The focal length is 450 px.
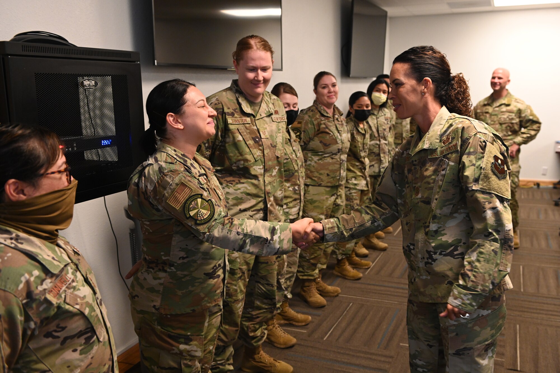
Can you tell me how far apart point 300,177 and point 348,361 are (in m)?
1.16

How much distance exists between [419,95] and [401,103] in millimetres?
72

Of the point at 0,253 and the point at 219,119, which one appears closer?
the point at 0,253

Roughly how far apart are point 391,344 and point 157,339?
1.66 m

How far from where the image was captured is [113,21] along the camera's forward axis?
2307mm

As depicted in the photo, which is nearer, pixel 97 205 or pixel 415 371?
pixel 415 371

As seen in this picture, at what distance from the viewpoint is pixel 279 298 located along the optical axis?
8.50 ft

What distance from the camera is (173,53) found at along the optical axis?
2652 mm

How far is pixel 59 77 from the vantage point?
4.58 feet

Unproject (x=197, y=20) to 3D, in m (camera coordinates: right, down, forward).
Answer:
(-0.52, -1.05, 2.87)

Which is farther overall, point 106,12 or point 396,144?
point 396,144

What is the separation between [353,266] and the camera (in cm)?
416

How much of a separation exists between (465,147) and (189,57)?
6.17ft

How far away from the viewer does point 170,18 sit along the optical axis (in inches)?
102

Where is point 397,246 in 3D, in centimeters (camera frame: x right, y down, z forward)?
(122, 63, 470)

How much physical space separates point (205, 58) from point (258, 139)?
0.96 meters

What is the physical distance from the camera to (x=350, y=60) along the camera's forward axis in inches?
230

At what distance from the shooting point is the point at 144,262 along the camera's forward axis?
166 cm

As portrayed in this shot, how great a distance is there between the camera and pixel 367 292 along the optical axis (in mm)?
3594

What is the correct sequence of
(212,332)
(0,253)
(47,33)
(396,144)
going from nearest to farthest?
(0,253)
(47,33)
(212,332)
(396,144)

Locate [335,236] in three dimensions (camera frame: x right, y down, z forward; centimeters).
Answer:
(24, 21, 195)

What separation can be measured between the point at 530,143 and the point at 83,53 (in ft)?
25.4

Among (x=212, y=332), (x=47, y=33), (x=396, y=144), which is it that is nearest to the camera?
(x=47, y=33)
